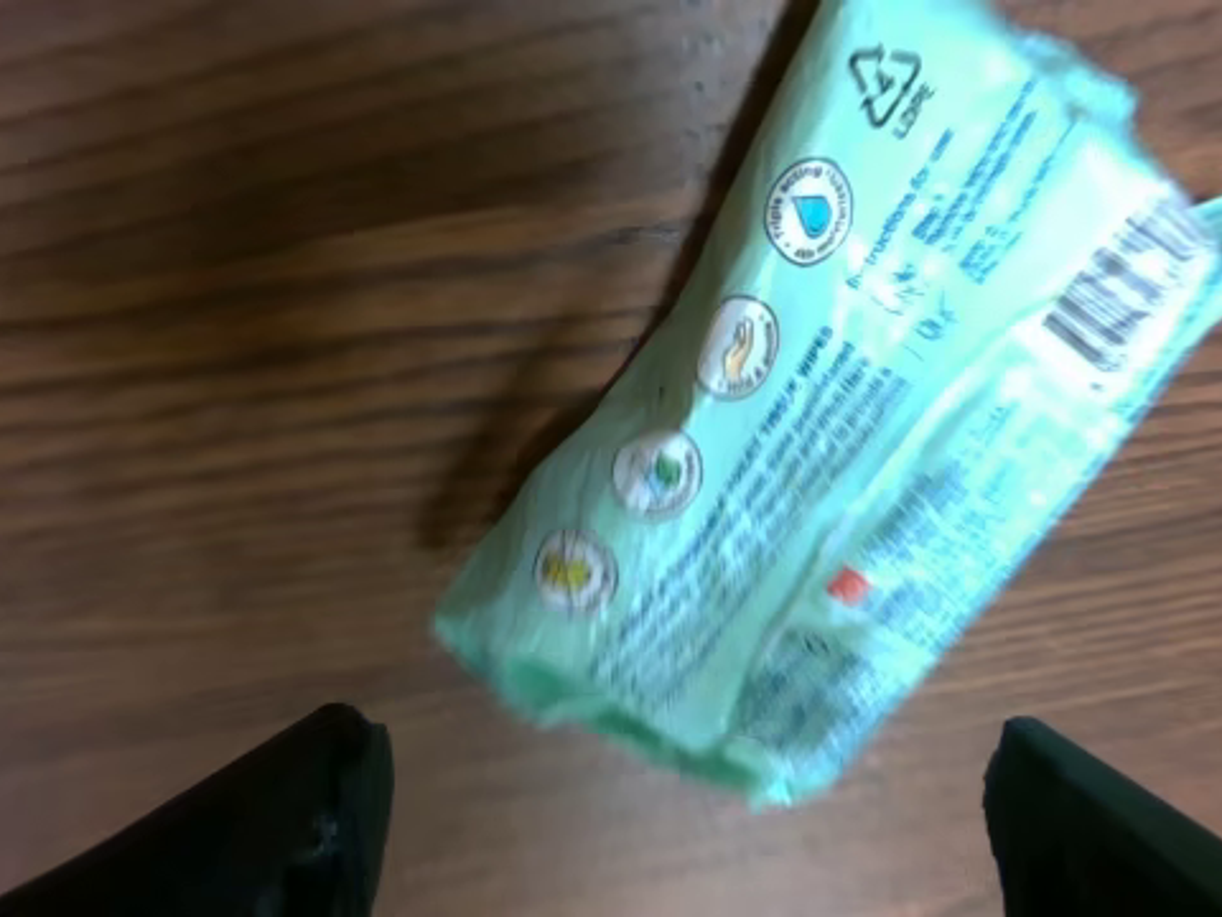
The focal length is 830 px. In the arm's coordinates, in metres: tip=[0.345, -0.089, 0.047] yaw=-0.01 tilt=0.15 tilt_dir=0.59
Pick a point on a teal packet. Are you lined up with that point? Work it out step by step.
Teal packet: at (966, 281)
Going straight down, the gripper lands at: (653, 628)
Error right in the image ≈ 0.042 m
Error up in the image ≈ 0.049 m
Image right, in the arm's axes = (cos(yaw), sin(yaw)) = (cos(-0.01), sin(-0.01)) = (1.000, -0.010)
Image up, in the arm's axes = (-sin(yaw), cos(yaw)) = (0.010, 1.000)
Move = error right · image right + error up · image up = 0.042 · (1.000, -0.010) + 0.049 · (0.010, 1.000) = (0.042, 0.049) m
Target = tip + move = (0.345, -0.089) + (0.042, 0.049) = (0.387, -0.040) m
Length of the move = √(0.042² + 0.049²) = 0.065 m
Lined up (within 0.02 m)? 0.065 ≥ 0.02, so no
